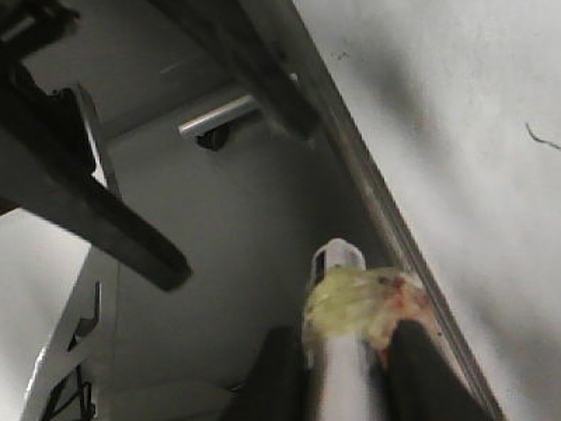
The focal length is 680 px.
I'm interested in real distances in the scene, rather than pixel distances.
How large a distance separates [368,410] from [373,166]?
247 mm

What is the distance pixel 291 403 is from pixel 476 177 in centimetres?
20.3

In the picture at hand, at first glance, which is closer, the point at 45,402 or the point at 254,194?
the point at 45,402

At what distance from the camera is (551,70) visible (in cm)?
23.7

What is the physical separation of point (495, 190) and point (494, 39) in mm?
59

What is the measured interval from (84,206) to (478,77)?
0.173 meters

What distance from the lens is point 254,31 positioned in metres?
0.149

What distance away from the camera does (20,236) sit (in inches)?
20.76

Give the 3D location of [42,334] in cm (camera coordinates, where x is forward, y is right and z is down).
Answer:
(53.9, -17.6, 9.2)

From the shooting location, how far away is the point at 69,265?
528 mm

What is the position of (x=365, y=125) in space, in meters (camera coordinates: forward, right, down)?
(0.338, 0.042, -0.042)

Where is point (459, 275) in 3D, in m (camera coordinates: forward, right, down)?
(0.287, 0.076, 0.028)

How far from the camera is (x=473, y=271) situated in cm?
28.0

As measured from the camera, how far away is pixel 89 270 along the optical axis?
536 mm

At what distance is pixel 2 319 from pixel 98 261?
8.0cm

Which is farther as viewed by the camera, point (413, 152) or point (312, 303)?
point (413, 152)

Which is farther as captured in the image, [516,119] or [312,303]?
[516,119]

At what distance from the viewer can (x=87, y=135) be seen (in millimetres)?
497

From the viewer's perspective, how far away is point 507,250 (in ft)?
0.862

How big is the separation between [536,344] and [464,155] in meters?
0.080

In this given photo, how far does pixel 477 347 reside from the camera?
28.1 centimetres

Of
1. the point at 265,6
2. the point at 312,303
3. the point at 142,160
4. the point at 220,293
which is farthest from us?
the point at 142,160

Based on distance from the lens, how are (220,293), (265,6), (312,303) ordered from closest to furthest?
(312,303) < (265,6) < (220,293)
